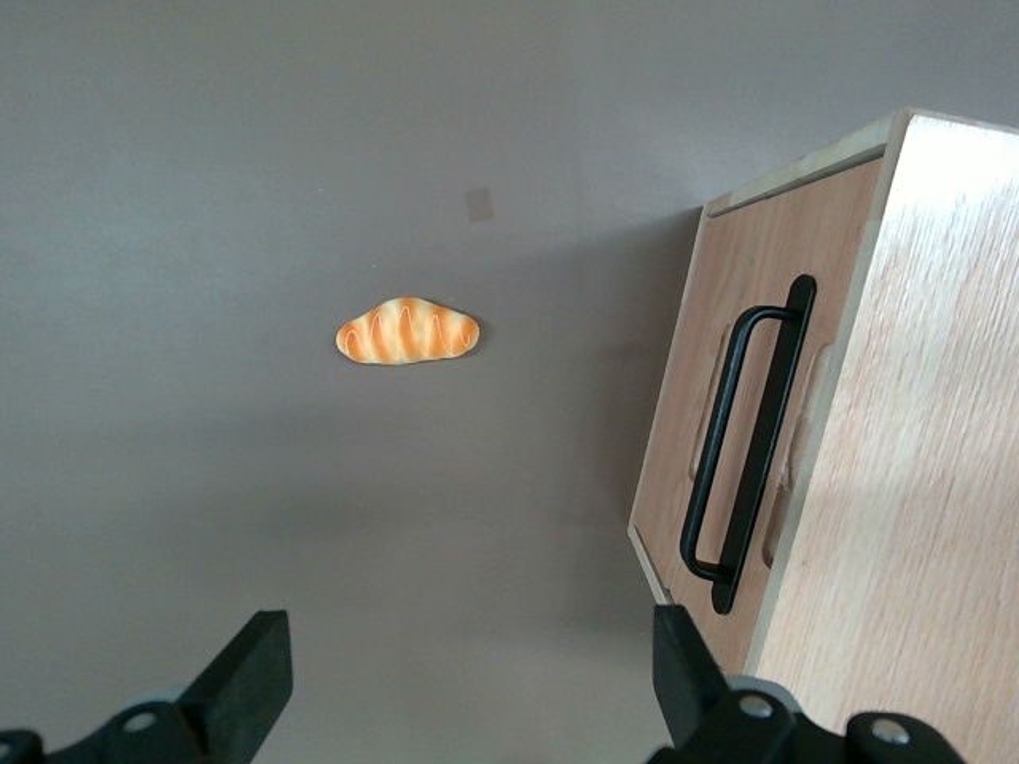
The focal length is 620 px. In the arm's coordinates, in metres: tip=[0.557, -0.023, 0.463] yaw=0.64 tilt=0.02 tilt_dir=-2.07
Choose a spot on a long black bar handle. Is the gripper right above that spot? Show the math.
Long black bar handle: pixel (749, 448)
Going straight down, the gripper lands at: (506, 363)
Gap right in the image ≈ 0.153 m
Gap up in the image ≈ -0.022 m
Image right, in the arm's axes = (cos(yaw), sin(yaw)) = (cos(0.64), sin(0.64)) = (0.802, 0.597)
Image up, in the arm's axes = (-sin(yaw), cos(yaw)) = (-0.597, 0.802)
Move = gap right · image right + gap up · image up = 0.153 · (0.802, 0.597) + (-0.022) · (-0.597, 0.802) = (0.136, 0.074) m
New position = tip + move = (0.557, -0.023) + (0.136, 0.074) = (0.693, 0.051) m
Length of the move = √(0.136² + 0.074²) = 0.155 m
Lined up (within 0.02 m)? 0.155 ≥ 0.02, so no
